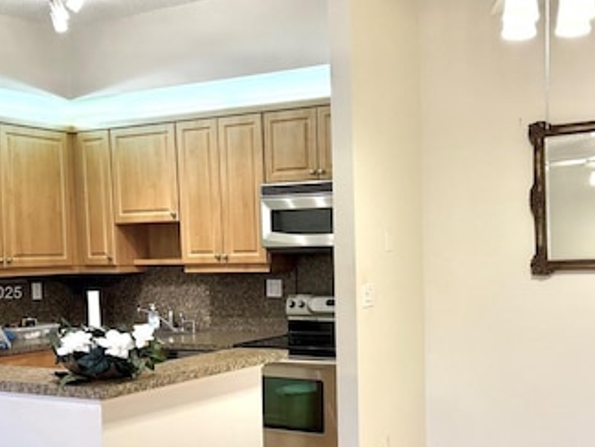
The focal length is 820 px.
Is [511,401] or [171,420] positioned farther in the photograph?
[511,401]

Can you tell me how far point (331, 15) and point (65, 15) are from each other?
126 cm

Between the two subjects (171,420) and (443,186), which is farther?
(443,186)

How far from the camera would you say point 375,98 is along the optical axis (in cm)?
429

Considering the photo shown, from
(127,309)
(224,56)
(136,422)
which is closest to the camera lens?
(136,422)

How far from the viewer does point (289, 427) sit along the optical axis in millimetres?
4479

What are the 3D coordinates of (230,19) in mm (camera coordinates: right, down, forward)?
(-387, -1203, 5068)

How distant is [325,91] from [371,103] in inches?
29.7

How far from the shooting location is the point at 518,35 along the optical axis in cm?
281

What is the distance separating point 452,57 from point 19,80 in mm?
2845

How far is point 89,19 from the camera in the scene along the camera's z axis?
5.53m

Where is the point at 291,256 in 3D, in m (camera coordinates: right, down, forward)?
(-0.04, 0.21, 5.23)

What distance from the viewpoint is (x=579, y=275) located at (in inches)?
163

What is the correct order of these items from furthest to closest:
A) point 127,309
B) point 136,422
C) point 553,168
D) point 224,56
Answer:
point 127,309, point 224,56, point 553,168, point 136,422

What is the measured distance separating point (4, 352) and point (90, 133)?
5.22ft

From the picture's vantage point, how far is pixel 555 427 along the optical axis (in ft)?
13.8

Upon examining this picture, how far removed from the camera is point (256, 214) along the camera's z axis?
5.02 metres

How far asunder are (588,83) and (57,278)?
3937mm

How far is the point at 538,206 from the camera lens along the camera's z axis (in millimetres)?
4247

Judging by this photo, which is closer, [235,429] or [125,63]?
[235,429]

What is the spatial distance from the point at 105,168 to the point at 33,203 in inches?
20.2

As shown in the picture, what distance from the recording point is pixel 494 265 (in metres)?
4.42

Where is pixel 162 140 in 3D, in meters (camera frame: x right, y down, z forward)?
(-0.86, -0.52, 5.45)
